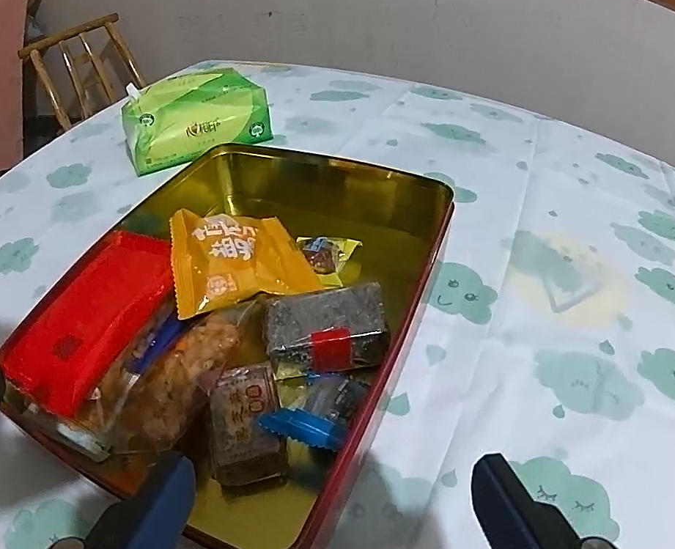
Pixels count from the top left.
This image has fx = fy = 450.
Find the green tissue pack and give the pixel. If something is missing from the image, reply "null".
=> [192, 120]
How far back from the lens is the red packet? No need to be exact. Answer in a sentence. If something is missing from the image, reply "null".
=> It's about 0.19 m away.
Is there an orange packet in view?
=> yes
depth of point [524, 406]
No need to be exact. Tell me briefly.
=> Roughly 0.21 m from the viewpoint.
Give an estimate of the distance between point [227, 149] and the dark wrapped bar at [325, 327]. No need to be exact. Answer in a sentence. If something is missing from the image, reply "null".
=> The distance is about 0.17 m.
